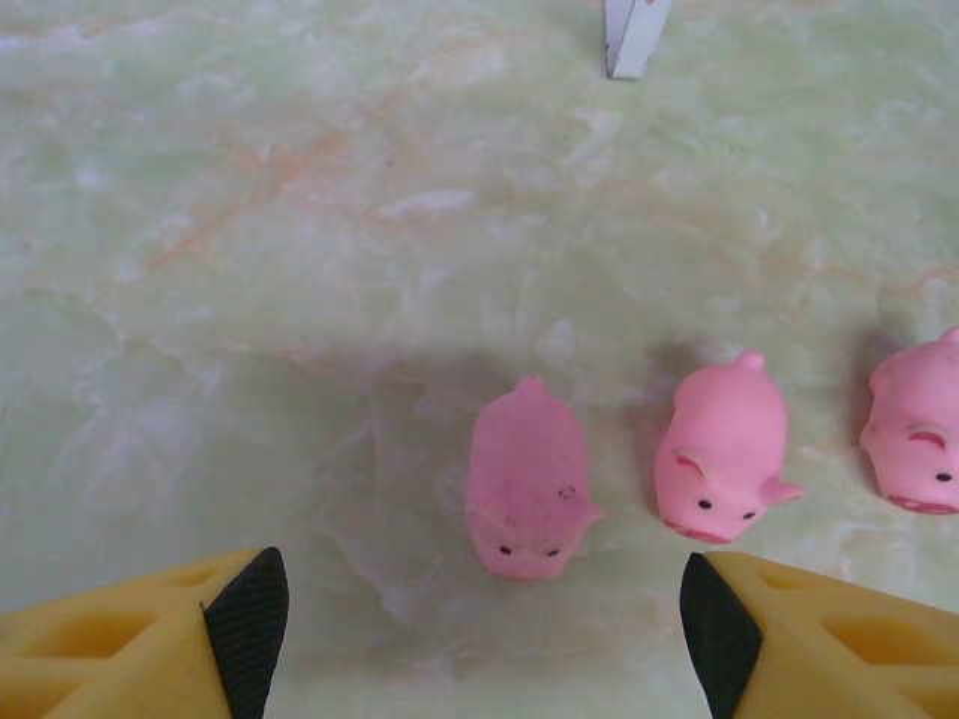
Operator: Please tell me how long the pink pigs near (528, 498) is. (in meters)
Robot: Approximately 0.046 meters
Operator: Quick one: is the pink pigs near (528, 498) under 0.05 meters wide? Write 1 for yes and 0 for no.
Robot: 1
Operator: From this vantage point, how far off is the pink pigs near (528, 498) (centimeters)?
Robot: Approximately 13.8 centimeters
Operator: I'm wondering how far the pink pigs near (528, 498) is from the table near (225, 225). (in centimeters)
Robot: Approximately 12.6 centimeters
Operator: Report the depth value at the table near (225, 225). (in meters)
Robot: Approximately 0.184 meters
